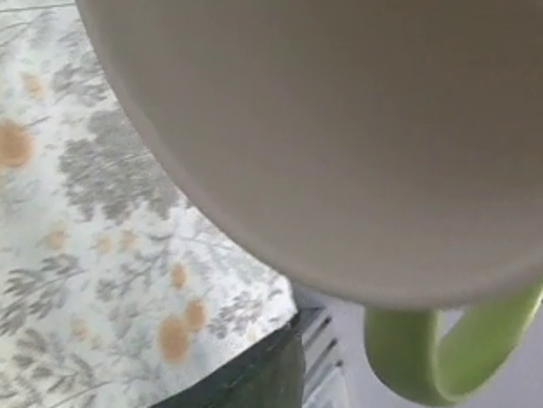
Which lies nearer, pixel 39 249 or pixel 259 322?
pixel 39 249

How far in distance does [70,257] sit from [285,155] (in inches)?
18.65

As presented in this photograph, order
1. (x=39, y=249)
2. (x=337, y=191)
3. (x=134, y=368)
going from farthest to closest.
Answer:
(x=134, y=368), (x=39, y=249), (x=337, y=191)

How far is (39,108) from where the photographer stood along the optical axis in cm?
55.7

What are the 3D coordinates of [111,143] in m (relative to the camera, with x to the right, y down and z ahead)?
(-0.116, -0.046, 0.619)

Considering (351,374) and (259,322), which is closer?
(259,322)

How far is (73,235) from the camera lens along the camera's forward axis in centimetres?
56.1

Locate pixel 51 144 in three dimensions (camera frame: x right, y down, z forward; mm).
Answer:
(-144, -39, 561)

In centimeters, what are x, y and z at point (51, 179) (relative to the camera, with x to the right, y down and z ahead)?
(-14.3, -1.5, 55.4)

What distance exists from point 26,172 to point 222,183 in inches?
18.31

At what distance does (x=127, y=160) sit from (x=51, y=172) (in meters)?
0.086

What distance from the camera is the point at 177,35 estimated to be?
104mm

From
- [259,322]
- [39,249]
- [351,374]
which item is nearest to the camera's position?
[39,249]

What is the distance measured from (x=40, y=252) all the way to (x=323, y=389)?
0.448 metres

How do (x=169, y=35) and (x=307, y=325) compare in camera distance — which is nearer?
(x=169, y=35)

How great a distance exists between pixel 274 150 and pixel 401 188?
0.69 inches

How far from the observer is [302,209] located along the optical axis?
96mm

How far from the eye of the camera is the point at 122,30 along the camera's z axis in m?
0.098

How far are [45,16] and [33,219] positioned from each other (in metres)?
0.150

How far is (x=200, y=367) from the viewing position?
66.9 cm

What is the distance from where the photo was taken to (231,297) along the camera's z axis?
73.3 centimetres

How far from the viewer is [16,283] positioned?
1.673 ft

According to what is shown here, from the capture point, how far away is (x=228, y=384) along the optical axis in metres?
0.111
